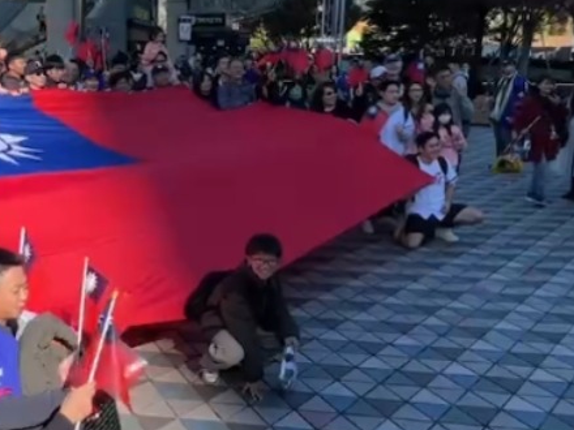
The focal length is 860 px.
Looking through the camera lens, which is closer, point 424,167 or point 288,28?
point 424,167

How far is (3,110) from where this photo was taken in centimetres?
647

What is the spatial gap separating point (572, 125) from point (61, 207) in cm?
755

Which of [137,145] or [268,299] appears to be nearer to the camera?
[268,299]

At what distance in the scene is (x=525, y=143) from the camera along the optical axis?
13.3 meters

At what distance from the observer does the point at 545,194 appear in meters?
11.1

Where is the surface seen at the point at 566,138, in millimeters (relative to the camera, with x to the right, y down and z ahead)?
(3321, -922, 11088)

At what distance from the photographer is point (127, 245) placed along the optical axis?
191 inches

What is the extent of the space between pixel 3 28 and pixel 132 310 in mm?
28774

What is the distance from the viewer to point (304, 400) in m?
4.69

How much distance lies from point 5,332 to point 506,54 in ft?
116

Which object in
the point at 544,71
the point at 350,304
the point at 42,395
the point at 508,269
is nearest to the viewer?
the point at 42,395

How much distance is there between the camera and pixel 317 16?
5008 centimetres

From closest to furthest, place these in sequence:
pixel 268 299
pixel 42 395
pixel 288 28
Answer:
1. pixel 42 395
2. pixel 268 299
3. pixel 288 28

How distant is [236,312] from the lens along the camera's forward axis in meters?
4.59

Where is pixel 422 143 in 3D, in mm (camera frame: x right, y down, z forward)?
(1221, -660, 8318)

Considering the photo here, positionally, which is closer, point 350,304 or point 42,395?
point 42,395

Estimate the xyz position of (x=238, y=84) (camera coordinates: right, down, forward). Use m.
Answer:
(-0.63, -1.62, 10.75)

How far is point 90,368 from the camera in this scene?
316cm

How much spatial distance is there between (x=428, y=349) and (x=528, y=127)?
20.7 feet

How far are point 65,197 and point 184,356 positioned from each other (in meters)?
1.21

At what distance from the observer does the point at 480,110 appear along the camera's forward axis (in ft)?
69.0

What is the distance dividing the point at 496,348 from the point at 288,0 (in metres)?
46.3
